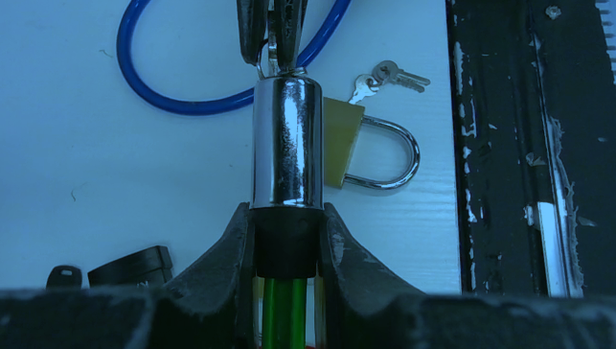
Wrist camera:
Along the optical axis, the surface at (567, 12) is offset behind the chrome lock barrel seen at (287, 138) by 21 cm.
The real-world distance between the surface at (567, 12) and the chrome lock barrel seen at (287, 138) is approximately 33 cm.
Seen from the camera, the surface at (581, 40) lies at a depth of 32 cm.
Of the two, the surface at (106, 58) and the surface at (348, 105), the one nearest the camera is the surface at (348, 105).
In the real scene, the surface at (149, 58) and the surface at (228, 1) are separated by 9 cm, point to point.
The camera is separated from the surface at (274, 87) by 12 cm.
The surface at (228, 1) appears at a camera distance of 38 cm.
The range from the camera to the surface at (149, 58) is 37 cm.
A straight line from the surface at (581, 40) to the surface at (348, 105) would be 19 cm long.
